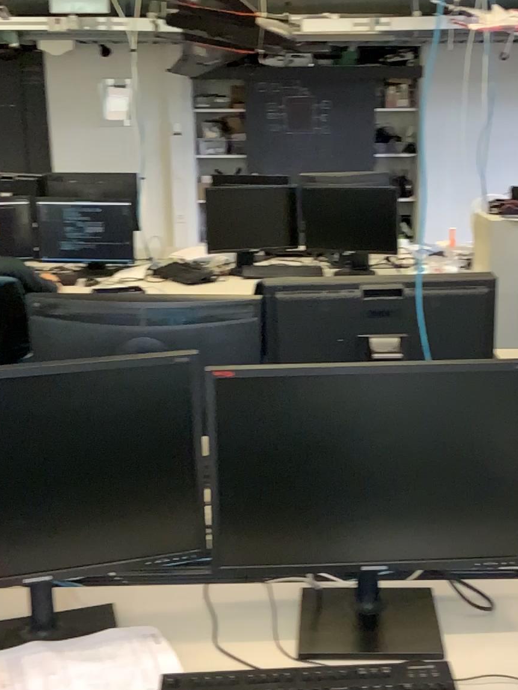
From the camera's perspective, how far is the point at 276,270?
2324 mm

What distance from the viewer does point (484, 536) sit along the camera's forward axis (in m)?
1.62

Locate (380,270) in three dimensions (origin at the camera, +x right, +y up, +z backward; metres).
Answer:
(0.29, 0.18, -2.32)

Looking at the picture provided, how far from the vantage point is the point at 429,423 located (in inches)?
63.0

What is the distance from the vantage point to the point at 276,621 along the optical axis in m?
1.71

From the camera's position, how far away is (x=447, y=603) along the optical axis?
1.75 m

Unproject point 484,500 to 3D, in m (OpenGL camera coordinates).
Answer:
(0.38, -0.26, -1.62)

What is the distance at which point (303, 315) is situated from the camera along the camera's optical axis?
2.21 metres

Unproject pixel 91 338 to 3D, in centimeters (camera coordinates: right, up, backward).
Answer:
(-39, 2, -229)

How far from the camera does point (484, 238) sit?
4542 mm

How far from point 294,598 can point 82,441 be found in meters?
0.51

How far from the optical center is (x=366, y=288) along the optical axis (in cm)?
222

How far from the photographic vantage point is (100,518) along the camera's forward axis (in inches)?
63.0
